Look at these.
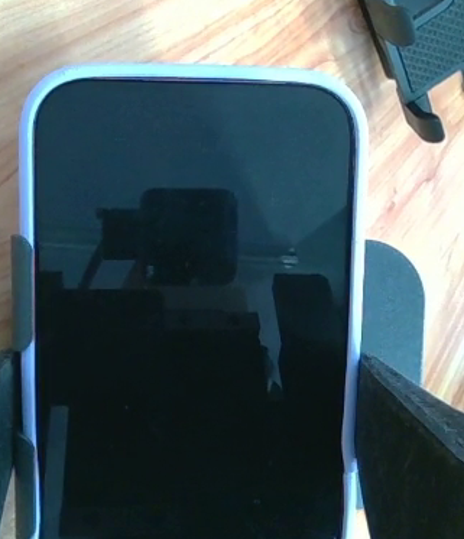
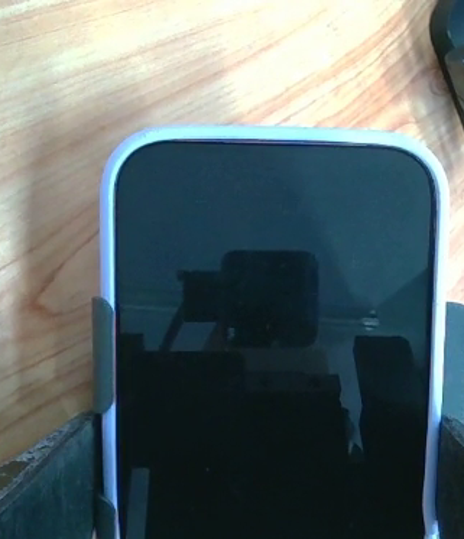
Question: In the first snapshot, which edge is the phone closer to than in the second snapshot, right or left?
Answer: Left

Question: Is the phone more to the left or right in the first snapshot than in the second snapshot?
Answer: Left

